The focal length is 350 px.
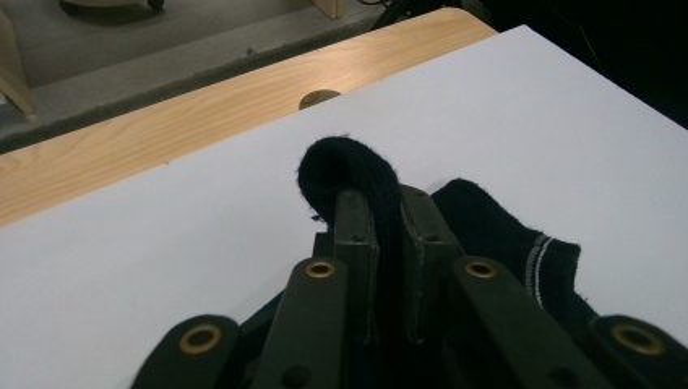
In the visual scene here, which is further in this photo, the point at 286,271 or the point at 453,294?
the point at 286,271

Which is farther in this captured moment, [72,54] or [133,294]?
[72,54]

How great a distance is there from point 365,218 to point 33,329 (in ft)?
0.729

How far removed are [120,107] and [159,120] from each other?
1051 millimetres

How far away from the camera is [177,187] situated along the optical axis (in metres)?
0.255

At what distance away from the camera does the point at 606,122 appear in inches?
12.17

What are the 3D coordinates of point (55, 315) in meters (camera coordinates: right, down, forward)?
(-0.167, 0.070, 0.202)

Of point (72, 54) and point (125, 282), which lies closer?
point (125, 282)

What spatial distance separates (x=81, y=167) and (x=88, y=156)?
0.013 m

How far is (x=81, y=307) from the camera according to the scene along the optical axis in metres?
0.205

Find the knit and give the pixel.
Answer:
[344, 166]

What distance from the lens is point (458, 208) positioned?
23.1cm

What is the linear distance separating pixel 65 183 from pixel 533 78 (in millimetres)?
423

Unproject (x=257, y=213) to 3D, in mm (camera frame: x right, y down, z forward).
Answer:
(-61, 13, 245)

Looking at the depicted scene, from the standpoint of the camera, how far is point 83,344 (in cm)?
19.4

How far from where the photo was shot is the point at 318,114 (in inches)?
11.91

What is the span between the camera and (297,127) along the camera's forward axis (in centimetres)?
29.3

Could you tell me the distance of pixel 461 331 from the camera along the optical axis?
2.58 inches
